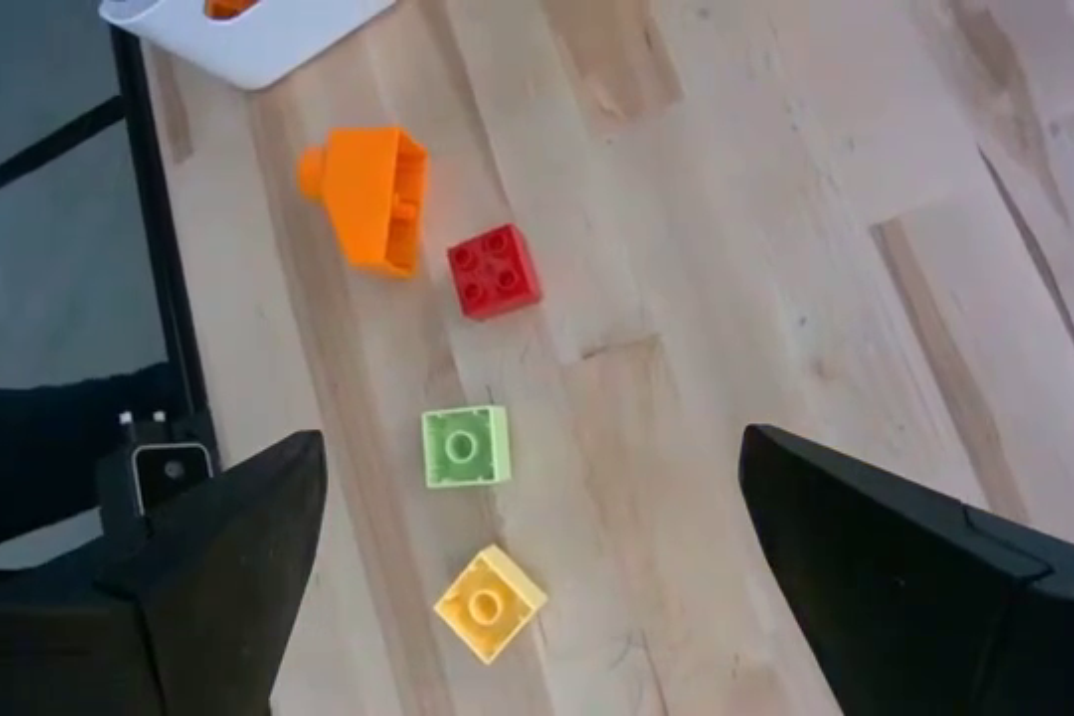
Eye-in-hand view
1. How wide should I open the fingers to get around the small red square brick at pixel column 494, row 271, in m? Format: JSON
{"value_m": 0.03}
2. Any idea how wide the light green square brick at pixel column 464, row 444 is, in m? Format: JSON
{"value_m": 0.04}
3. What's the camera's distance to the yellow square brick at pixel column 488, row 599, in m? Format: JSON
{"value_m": 0.26}
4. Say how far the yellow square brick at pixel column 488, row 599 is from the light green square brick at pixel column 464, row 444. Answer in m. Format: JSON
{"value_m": 0.06}
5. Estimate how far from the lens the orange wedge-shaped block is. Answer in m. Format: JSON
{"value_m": 0.29}
